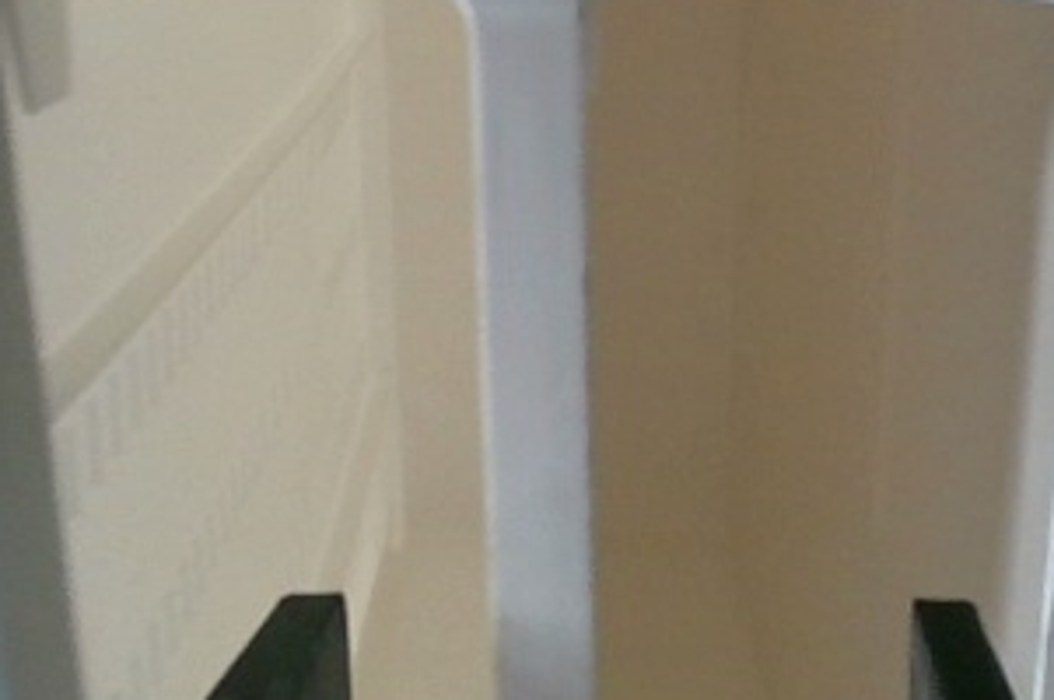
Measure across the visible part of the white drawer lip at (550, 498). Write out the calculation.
Real size: about 1.2 cm
Endpoints: (483, 502), (591, 496)
Size in pixels = sqrt((591 - 483)^2 + (502 - 496)^2) = 108 px
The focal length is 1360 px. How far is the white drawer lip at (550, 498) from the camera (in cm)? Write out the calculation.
Depth = focal length * real size / size in pixels = 1360 * 1.2 / 108 = 15.1 cm
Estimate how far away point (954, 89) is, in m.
0.230
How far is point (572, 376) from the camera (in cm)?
15.1
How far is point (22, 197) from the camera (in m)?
0.155
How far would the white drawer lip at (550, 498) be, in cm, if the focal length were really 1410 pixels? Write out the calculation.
Depth = focal length * real size / size in pixels = 1410 * 1.2 / 108 = 15.7 cm
